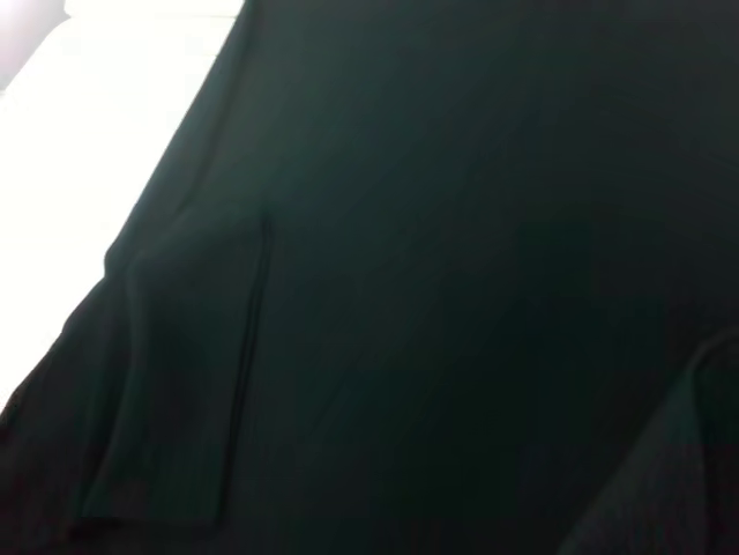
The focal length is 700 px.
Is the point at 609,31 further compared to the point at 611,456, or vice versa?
the point at 609,31

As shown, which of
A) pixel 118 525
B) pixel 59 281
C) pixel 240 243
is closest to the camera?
pixel 118 525

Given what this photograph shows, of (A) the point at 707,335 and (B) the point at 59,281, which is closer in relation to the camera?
(A) the point at 707,335

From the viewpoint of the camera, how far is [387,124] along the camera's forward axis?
390 mm

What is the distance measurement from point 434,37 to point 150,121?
222 millimetres

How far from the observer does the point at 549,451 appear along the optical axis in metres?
0.264

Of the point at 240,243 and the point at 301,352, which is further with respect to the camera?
the point at 240,243

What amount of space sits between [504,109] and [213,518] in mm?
241

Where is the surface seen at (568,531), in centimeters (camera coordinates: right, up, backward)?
(6.8, -8.8, -24.8)

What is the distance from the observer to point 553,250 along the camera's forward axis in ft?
0.982

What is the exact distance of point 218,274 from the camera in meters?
0.388

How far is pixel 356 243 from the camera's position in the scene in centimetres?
35.5

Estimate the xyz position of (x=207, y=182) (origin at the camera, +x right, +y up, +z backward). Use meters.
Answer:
(-0.105, 0.061, -0.436)

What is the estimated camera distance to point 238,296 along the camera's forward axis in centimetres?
37.4

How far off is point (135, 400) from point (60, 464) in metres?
0.052

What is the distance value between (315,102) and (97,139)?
0.200 metres

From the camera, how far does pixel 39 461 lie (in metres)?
0.378

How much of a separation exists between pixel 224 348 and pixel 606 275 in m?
0.191

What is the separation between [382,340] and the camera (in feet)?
1.051

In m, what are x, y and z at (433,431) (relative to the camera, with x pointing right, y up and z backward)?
(0.024, -0.062, -0.288)

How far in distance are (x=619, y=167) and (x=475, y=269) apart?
7.7cm

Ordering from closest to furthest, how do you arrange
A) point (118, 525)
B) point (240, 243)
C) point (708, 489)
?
point (708, 489)
point (118, 525)
point (240, 243)

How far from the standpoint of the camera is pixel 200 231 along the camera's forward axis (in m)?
0.411
